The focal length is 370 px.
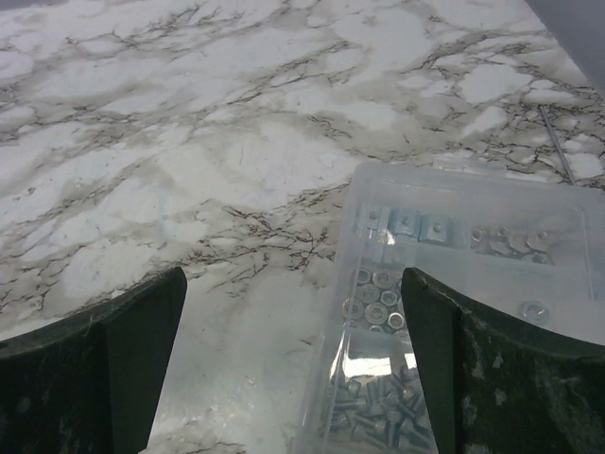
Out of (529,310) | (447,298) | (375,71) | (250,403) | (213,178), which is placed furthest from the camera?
(375,71)

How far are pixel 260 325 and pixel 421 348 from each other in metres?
0.124

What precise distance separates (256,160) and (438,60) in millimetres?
182

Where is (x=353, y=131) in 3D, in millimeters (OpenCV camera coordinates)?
(38, -77, 292)

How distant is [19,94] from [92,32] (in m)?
0.103

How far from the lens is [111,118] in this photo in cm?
33.1

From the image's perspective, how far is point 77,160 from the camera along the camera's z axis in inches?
12.26

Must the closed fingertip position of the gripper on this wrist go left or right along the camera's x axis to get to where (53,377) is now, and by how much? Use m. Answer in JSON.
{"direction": "left", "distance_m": 0.044}

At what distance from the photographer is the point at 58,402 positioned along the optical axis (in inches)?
2.93

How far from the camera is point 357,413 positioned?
19.6 cm

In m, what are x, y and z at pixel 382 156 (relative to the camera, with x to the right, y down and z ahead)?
(0.058, -0.055, 0.277)

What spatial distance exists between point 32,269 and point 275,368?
0.194 m

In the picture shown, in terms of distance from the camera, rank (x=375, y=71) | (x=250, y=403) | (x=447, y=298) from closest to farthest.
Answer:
(x=447, y=298) < (x=250, y=403) < (x=375, y=71)

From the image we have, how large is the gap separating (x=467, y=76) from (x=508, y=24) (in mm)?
80

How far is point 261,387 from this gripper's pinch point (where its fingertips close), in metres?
0.095

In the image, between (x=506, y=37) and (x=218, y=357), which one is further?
(x=506, y=37)

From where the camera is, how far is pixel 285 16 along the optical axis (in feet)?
1.229

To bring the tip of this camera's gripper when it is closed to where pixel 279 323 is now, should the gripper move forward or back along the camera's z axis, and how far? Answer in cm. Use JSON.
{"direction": "forward", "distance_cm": 7.7}

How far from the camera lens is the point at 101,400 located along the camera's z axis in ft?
0.295

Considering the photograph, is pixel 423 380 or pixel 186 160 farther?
pixel 186 160

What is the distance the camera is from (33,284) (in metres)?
0.259

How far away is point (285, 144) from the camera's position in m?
0.294

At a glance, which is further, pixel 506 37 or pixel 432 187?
pixel 506 37

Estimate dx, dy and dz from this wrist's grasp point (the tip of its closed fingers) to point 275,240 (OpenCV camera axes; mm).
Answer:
(-15, -12, 105)

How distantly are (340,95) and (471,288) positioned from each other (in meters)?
0.199

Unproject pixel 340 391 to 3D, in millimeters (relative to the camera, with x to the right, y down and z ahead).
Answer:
(19, 89, 203)

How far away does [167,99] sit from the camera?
33.5cm
